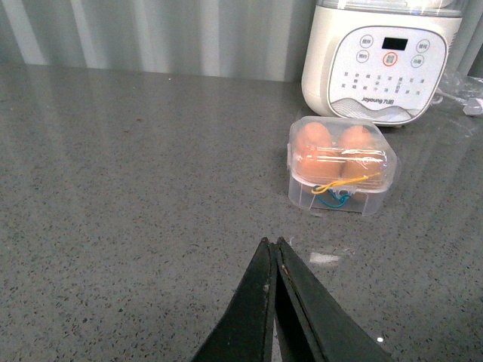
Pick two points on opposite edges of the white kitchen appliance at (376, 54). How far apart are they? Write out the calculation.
Physical size ≈ 19.5 cm
Edge pixels: (309, 44), (444, 66)
Size in pixels = sqrt((444 - 309)^2 + (66 - 44)^2) = 137 px
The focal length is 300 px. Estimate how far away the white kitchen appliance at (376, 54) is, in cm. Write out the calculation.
Depth = focal length * physical size / size in pixels = 300 * 19.5 / 137 = 42.7 cm
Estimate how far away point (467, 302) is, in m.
0.224
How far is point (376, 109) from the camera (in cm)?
45.1
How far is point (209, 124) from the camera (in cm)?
48.2
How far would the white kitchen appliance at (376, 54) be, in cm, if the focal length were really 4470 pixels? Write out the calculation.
Depth = focal length * physical size / size in pixels = 4470 * 19.5 / 137 = 636.2 cm
